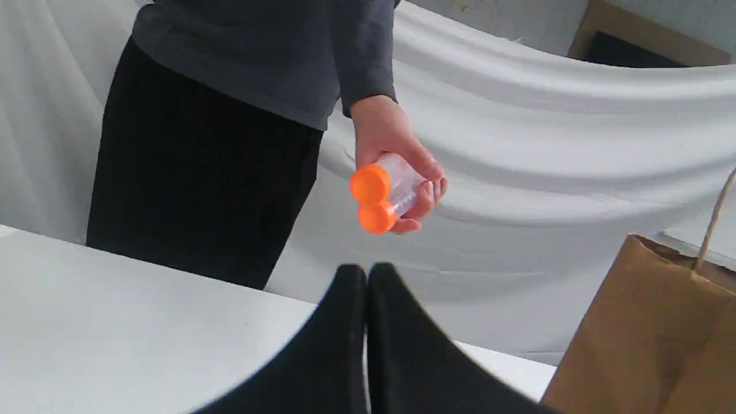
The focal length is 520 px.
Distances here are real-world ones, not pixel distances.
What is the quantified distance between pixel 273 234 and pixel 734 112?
1.336 meters

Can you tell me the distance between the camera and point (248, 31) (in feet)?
2.361

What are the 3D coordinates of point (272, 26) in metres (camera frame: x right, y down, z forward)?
(-0.124, -0.208, 0.721)

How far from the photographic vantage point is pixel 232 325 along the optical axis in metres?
0.608

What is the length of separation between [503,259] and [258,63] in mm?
923

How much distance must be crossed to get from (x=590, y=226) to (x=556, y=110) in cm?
34.1

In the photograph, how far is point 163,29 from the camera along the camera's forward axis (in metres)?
0.728

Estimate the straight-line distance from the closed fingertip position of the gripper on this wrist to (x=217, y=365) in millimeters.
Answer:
460

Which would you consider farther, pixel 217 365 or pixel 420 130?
pixel 420 130

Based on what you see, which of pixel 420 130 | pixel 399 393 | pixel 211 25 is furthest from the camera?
pixel 420 130

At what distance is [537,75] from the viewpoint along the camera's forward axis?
4.204 feet

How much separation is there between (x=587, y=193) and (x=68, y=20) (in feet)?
4.195

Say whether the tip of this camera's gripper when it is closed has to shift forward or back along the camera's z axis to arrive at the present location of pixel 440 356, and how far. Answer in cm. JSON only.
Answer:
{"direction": "back", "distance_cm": 4.4}

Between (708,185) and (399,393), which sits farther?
(708,185)

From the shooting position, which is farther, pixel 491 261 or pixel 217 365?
pixel 491 261

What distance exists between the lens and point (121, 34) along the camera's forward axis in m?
1.036

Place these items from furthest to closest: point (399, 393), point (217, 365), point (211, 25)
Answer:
point (211, 25)
point (217, 365)
point (399, 393)

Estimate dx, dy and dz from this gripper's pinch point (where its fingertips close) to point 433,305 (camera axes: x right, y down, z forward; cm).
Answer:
(19.2, 31.5, 127.4)

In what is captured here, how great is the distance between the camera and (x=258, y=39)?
2.373 feet

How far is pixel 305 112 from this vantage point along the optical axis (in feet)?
2.579

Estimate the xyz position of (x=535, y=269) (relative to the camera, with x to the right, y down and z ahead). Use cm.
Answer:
(47.7, 25.6, 143.3)

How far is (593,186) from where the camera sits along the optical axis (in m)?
1.381

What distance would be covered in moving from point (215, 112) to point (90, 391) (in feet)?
1.385

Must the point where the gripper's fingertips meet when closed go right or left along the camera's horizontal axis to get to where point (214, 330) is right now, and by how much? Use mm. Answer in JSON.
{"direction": "left", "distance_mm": 167}

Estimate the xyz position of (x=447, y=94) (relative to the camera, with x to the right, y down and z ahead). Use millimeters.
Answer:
(204, -198, 1240)

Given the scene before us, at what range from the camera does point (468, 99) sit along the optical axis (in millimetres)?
1257

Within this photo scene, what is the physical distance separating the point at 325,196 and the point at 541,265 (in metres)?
0.655
